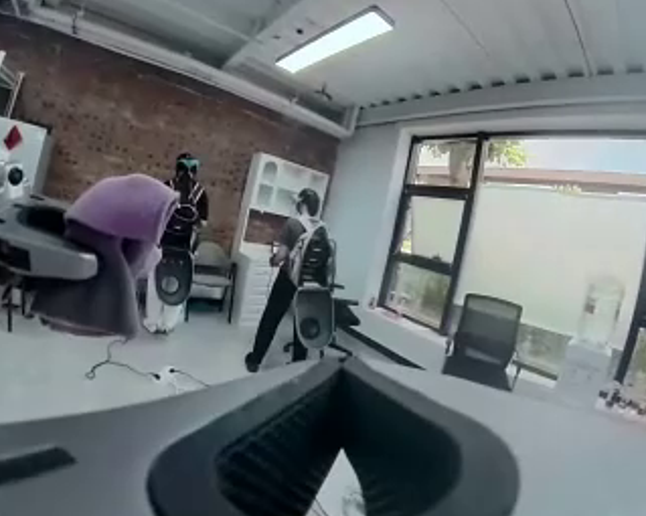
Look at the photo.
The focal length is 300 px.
1. For my depth test, please say which of the point at (448,168) and the point at (116,122) is the farther object.
point at (448,168)
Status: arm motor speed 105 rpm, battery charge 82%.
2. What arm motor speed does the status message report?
105 rpm
3. How much distance separates the camera from the point at (373,306), in metres? No need to be exact.
3.8
4. Which sits in front relative to the camera, the point at (470,136) or the cloth located at (120,223)?
cloth located at (120,223)
5. Depth comparison between the point at (501,316) and the point at (519,369): which is farther?
point at (501,316)
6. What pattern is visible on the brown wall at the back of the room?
The brown wall has a brick pattern.
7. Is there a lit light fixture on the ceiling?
Yes, a lit rectangular light fixture is mounted on the ceiling.
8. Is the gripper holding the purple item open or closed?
The gripper appears to be closed on the purple item.
